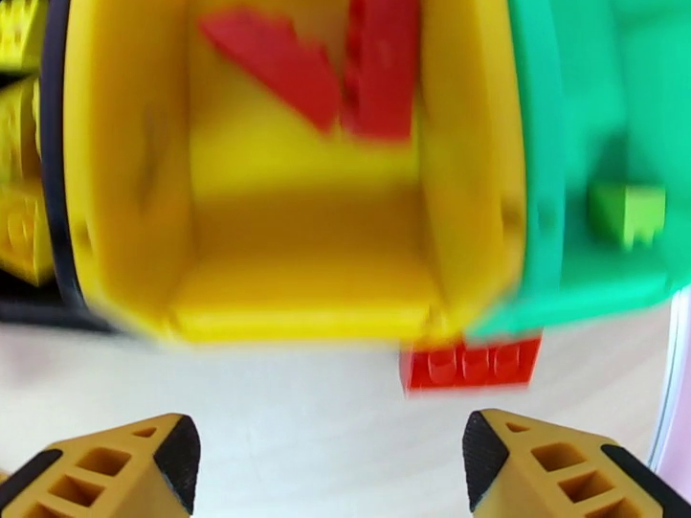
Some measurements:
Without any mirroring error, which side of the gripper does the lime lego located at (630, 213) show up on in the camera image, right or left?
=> Right.
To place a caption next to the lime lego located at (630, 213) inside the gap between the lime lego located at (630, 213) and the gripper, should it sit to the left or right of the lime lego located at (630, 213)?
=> Left.
